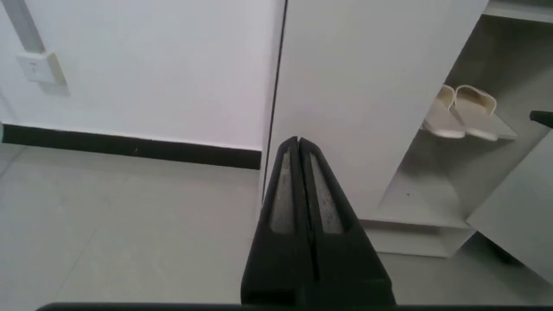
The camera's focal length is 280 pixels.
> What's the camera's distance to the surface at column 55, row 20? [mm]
about 532 millimetres
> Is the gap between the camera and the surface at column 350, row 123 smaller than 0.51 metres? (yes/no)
yes
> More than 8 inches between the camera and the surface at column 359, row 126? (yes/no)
yes
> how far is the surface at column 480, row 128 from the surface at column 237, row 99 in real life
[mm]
about 460 millimetres
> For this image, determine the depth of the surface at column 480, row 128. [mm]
about 448 millimetres
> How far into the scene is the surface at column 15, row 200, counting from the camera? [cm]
about 60.1 centimetres
